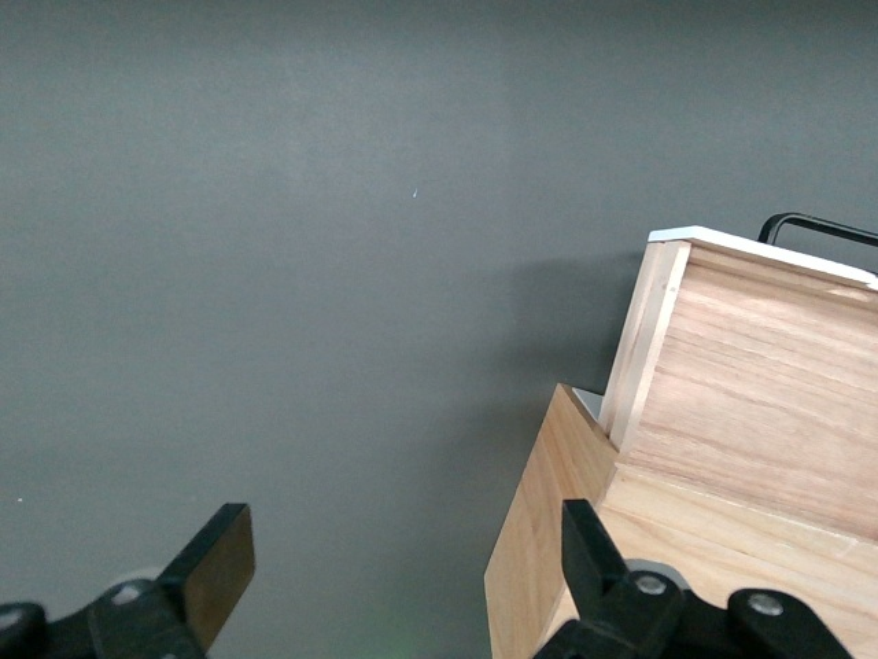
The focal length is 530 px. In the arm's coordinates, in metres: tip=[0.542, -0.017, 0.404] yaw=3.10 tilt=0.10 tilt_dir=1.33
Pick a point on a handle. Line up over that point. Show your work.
Handle: pixel (812, 223)
Where the gripper would land: (441, 321)
Offset right in the image ≈ 0.290 m
Offset up in the image ≈ 0.097 m
Image right, in the arm's axes = (cos(yaw), sin(yaw)) = (cos(3.10), sin(3.10)) = (-0.999, 0.042)
Image up, in the arm's axes = (-sin(yaw), cos(yaw)) = (-0.042, -0.999)
Move = offset right × image right + offset up × image up = 0.290 × (-0.999, 0.042) + 0.097 × (-0.042, -0.999) = (-0.294, -0.085) m
New position = tip + move = (0.542, -0.017) + (-0.294, -0.085) = (0.248, -0.102) m
Distance to move = √((-0.294)² + (-0.085)²) = 0.306 m
Already lined up (within 0.02 m)? 0.306 ≥ 0.02, so no
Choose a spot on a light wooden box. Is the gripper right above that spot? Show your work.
Light wooden box: pixel (730, 472)
Where the gripper would land: (441, 321)
Offset right in the image ≈ 0.260 m
Offset up in the image ≈ -0.121 m
Image right, in the arm's axes = (cos(yaw), sin(yaw)) = (cos(3.10), sin(3.10)) = (-0.999, 0.042)
Image up, in the arm's axes = (-sin(yaw), cos(yaw)) = (-0.042, -0.999)
Move = offset right × image right + offset up × image up = 0.260 × (-0.999, 0.042) + (-0.121) × (-0.042, -0.999) = (-0.255, 0.132) m
New position = tip + move = (0.542, -0.017) + (-0.255, 0.132) = (0.287, 0.115) m
Distance to move = √((-0.255)² + 0.132²) = 0.287 m
Lined up (within 0.02 m)? 0.287 ≥ 0.02, so no
